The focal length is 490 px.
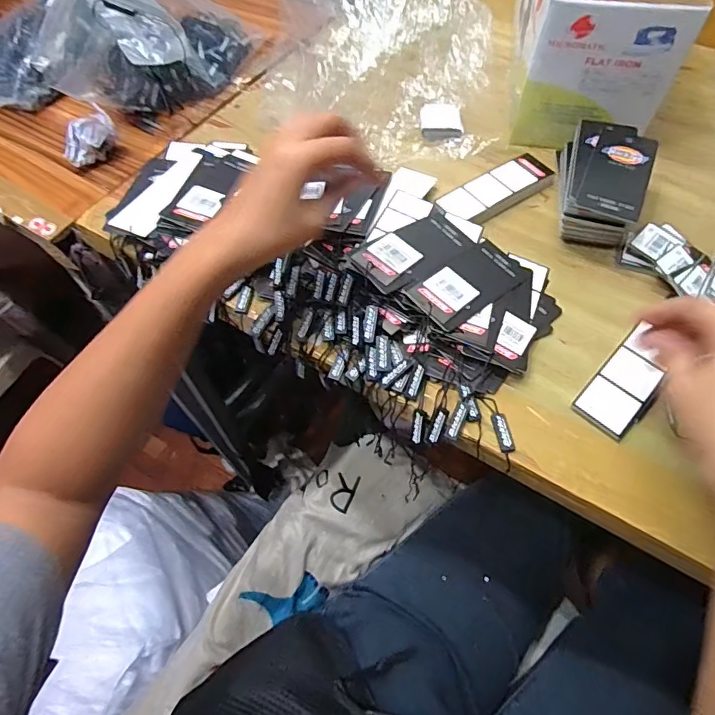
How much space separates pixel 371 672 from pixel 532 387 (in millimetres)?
261

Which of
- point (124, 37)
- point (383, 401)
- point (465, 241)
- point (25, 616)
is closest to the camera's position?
point (25, 616)

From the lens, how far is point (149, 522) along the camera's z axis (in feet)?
2.561

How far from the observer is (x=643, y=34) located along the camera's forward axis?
403mm

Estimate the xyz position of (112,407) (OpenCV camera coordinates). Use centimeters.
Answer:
(-15.6, 3.2, 30.9)

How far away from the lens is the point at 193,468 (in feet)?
4.295

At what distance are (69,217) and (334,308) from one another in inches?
11.83

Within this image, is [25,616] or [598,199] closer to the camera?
[25,616]

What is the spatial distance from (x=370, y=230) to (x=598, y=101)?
257mm

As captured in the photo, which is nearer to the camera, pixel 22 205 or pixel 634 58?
pixel 634 58

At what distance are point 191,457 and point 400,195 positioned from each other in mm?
1086

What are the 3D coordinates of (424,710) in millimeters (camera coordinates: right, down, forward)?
(55, 291, 400)

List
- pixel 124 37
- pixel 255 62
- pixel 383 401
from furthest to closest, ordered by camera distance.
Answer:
pixel 255 62 → pixel 124 37 → pixel 383 401

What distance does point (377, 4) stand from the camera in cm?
46.5

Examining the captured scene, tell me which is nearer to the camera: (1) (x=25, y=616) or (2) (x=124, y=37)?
(1) (x=25, y=616)

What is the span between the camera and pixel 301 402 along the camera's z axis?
1.257 meters

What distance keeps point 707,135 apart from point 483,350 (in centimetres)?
39.2

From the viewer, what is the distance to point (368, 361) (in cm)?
36.4

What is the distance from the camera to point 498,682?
0.449m

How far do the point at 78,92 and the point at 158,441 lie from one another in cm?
89.5

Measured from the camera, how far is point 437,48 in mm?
492

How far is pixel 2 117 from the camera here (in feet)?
1.816

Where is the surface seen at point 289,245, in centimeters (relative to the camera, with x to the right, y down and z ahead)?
(-4.3, -7.1, 30.7)
